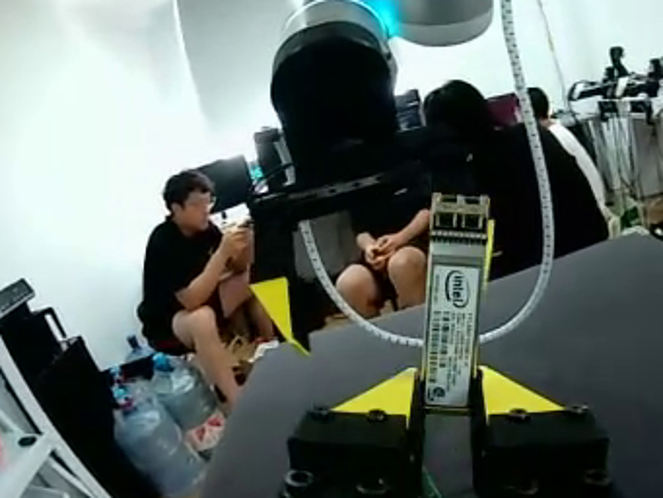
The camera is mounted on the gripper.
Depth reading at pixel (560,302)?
approx. 0.48 m
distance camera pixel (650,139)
approx. 1.86 m
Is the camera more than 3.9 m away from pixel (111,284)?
no
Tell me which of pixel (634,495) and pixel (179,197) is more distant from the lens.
pixel (179,197)
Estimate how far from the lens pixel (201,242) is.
approx. 1.92 m
